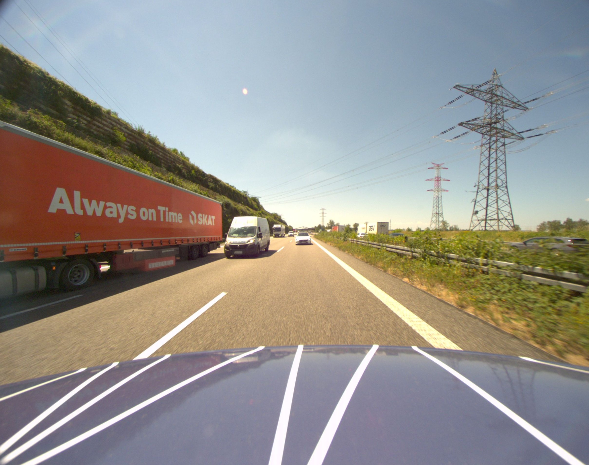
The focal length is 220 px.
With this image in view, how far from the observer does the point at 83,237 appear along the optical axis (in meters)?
6.61

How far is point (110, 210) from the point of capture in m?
7.58

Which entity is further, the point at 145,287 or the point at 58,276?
the point at 145,287

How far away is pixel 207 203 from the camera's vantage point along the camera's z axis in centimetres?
1501

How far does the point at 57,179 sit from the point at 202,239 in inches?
331

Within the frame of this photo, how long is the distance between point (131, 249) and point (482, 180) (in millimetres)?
66684

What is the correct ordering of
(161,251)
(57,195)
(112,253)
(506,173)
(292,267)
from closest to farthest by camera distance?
(57,195), (112,253), (292,267), (161,251), (506,173)

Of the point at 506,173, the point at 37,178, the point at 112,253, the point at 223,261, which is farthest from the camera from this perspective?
the point at 506,173

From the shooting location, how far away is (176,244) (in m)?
11.4

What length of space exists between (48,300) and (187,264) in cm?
637

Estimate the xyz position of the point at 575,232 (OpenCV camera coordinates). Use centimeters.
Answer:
(2861, 3, 2169)

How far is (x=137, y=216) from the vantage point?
8802 mm

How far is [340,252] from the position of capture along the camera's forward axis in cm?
1671

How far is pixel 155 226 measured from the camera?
9.86 metres

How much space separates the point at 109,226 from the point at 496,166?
219 ft

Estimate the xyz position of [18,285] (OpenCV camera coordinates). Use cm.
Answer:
(-626, 122, 520)

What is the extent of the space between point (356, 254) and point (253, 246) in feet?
20.1

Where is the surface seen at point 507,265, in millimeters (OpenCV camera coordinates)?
(4842, 745, 4877)

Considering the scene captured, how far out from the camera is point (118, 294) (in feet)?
21.0

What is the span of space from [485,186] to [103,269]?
67.1m

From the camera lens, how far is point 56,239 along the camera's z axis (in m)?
5.92

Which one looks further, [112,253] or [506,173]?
[506,173]

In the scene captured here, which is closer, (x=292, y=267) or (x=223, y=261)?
(x=292, y=267)
